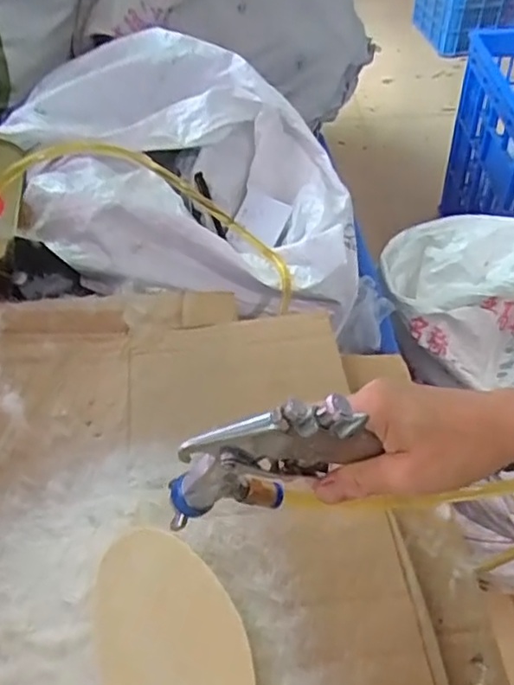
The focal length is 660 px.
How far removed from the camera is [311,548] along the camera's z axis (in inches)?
18.65

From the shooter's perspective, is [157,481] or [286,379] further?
[286,379]

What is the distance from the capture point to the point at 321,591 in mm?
454

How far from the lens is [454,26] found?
2567 mm

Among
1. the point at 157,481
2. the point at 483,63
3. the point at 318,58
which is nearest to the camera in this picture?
the point at 157,481

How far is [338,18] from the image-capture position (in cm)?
126.8

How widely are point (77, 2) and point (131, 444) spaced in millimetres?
834

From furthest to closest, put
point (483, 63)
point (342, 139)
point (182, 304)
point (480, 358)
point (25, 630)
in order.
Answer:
point (342, 139) > point (483, 63) > point (480, 358) > point (182, 304) > point (25, 630)

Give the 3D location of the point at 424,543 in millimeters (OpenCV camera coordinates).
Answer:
(130, 156, 508)

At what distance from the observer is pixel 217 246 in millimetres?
766

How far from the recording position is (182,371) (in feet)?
1.950

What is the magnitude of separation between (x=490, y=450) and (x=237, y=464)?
0.433ft

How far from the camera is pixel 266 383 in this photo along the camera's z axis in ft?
1.971

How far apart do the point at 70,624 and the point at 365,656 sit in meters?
0.198

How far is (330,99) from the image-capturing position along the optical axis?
4.306 ft

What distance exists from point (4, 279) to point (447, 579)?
521mm

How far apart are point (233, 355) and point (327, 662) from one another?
0.283 metres

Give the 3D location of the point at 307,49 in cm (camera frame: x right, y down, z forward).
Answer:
(9.1, -52.9, 123.6)

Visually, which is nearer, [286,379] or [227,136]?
[286,379]

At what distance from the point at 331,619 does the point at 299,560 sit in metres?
0.047

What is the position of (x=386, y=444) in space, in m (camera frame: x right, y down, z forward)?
(0.070, 0.056, 0.360)

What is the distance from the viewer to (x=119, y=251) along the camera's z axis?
756 mm

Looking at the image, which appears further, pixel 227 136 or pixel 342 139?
pixel 342 139
